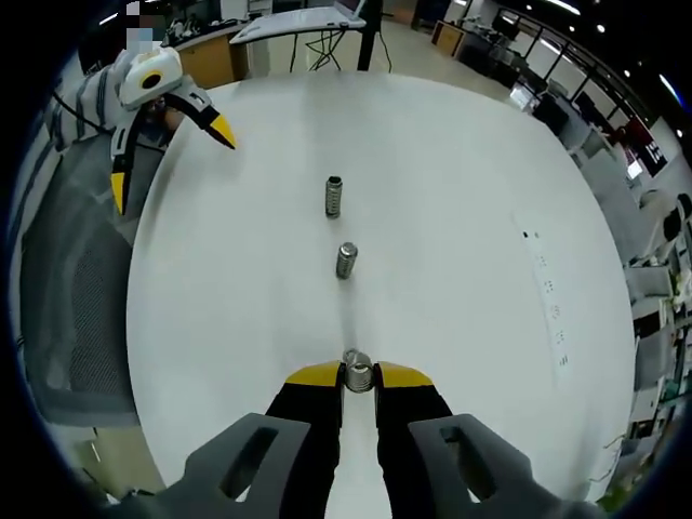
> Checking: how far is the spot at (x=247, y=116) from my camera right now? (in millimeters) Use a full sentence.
The camera is separated from the spot at (x=247, y=116) by 305 mm.
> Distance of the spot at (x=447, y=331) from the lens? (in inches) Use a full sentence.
Seen from the camera, the spot at (x=447, y=331) lies at a depth of 8.7 in.
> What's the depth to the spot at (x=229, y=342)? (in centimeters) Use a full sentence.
The estimated depth of the spot at (x=229, y=342) from the camera is 18.9 cm.
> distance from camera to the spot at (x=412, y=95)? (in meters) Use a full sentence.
The distance from the camera to the spot at (x=412, y=95) is 0.388 m.
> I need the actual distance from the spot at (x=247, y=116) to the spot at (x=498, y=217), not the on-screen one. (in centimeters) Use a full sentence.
The estimated distance from the spot at (x=498, y=217) to the spot at (x=247, y=116) is 44.5 cm.
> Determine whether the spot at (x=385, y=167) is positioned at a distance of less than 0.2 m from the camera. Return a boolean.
False
